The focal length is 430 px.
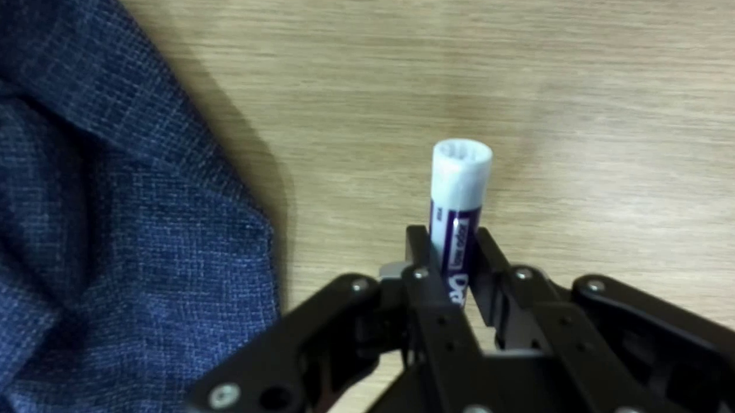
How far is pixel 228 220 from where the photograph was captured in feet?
0.666

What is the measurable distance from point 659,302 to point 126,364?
23.3 centimetres

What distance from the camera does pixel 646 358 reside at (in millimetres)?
112

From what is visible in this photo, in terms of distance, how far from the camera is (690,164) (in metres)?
0.193

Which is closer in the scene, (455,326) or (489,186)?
(455,326)

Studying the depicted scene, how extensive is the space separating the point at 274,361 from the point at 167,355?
0.528 feet

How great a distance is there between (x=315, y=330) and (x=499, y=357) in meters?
0.042

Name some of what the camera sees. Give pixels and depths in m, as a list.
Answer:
- marker (460, 177): 0.137 m

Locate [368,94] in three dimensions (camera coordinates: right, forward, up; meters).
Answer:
(0.001, 0.196, 0.051)

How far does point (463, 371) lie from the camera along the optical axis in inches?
3.16

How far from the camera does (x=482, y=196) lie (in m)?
0.144

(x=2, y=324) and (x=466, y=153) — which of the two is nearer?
(x=466, y=153)

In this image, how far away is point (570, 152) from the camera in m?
0.195

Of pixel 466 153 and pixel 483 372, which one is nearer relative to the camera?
pixel 483 372

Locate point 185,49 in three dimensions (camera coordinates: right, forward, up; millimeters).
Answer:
(-83, 196, 72)

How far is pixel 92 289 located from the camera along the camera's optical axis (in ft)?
0.689

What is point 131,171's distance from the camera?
197 millimetres

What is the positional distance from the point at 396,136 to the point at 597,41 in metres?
0.095
